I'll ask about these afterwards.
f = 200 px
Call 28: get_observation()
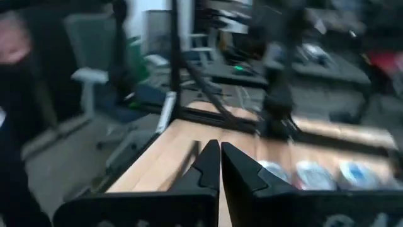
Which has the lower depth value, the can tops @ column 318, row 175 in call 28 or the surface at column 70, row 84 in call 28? the can tops @ column 318, row 175 in call 28
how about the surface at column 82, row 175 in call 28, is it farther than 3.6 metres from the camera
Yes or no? no
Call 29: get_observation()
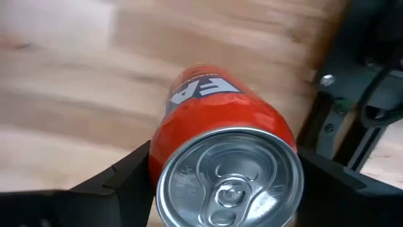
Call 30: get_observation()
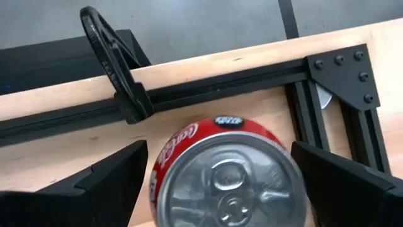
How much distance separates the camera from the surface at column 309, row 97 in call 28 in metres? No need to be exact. 3.3 metres
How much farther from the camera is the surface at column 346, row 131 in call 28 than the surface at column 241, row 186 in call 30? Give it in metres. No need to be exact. 0.7 metres
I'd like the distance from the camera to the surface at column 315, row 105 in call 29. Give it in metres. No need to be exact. 0.2 metres
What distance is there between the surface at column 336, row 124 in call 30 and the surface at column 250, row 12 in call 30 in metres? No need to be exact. 0.9 metres
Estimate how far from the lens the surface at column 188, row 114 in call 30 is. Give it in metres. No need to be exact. 0.2 metres
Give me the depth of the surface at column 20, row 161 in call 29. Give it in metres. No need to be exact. 0.2 metres
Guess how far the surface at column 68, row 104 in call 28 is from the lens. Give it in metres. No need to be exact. 2.1 metres
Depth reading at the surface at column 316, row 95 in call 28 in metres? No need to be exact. 3.4 metres
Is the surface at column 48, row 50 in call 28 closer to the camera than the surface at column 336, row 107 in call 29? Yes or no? no
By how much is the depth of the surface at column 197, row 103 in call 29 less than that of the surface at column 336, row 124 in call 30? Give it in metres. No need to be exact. 0.1 metres
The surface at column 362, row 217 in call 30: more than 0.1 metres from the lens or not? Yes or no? no
